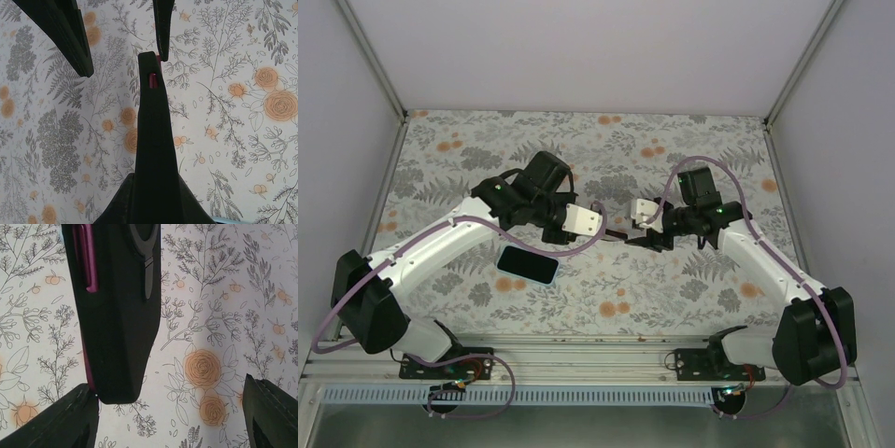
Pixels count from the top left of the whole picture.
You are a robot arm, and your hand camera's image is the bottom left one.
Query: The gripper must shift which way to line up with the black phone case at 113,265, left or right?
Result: The black phone case at 113,265? left.
